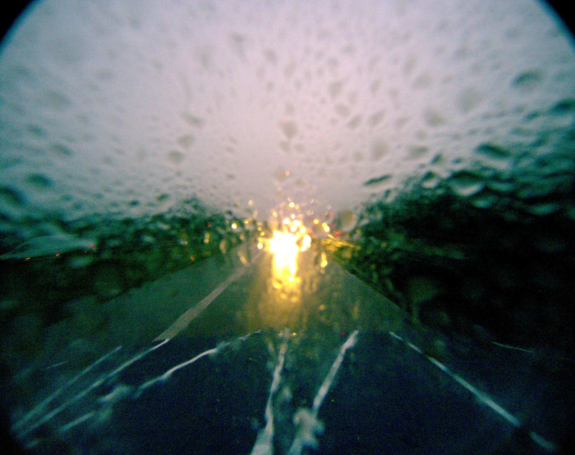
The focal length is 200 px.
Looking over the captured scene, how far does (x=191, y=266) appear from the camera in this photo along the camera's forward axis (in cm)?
980

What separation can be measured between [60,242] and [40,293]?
71.4 feet

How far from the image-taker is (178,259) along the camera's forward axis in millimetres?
13586

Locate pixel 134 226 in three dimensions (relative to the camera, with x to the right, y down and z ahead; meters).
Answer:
(-25.02, -0.62, 32.85)

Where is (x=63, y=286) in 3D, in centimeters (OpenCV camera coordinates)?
(-781, 196, 700)

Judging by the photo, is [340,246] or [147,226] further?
[147,226]

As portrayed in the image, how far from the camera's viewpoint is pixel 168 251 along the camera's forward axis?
17.5 m

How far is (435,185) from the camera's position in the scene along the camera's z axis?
35782mm

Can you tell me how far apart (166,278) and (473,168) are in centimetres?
3839

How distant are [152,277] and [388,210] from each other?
40.7m

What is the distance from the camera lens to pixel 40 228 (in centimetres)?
2878

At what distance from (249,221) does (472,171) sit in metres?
55.2

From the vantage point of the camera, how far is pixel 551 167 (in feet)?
61.5

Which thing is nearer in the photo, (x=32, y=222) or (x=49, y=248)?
(x=49, y=248)

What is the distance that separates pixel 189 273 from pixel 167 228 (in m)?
30.5

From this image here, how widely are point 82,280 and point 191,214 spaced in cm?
4035

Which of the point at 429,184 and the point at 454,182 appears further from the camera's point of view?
the point at 429,184

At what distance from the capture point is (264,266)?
348 inches

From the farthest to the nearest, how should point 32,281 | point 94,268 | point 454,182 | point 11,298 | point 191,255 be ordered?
point 454,182
point 191,255
point 94,268
point 32,281
point 11,298

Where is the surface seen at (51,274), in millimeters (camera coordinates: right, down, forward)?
(-12221, 2305, 10397)

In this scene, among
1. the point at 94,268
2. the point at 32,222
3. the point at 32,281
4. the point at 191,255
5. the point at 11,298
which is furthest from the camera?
the point at 32,222

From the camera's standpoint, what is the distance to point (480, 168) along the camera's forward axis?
28.2 meters

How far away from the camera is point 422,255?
11.4m
